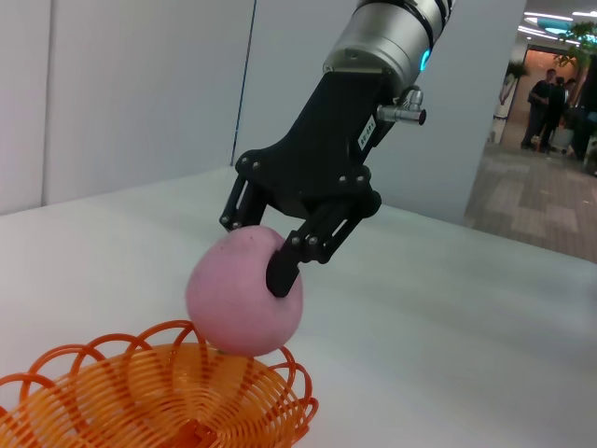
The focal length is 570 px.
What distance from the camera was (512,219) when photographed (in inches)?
95.87

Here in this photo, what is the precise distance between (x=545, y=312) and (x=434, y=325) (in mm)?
137

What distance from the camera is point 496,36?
726 millimetres

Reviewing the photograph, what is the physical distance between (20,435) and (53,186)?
38.6cm

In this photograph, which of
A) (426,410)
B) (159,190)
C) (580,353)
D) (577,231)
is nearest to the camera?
(426,410)

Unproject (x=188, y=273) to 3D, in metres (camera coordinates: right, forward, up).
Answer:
(-0.088, 0.484, -0.040)

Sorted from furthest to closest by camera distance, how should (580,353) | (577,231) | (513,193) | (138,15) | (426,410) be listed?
(513,193), (577,231), (138,15), (580,353), (426,410)

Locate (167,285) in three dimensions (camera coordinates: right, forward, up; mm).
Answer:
(-100, 458, -47)

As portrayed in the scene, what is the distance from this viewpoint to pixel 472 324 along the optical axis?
0.484 m

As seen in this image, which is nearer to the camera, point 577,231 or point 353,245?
point 353,245

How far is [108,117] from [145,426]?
42.3 cm

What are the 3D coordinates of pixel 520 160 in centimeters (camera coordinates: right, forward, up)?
(137.6, 346.2, 40.2)

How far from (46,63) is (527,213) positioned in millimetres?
2418

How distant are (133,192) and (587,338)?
499 mm

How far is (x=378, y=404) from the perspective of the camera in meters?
0.350

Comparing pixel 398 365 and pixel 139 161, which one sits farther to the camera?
pixel 139 161

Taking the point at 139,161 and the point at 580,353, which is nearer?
the point at 580,353

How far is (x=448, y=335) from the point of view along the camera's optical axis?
457mm

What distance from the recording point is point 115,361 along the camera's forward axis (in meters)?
0.290

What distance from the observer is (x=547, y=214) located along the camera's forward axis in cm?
261.2

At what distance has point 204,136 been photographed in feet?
2.612

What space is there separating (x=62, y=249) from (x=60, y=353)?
0.772ft

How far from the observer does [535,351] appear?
455 mm
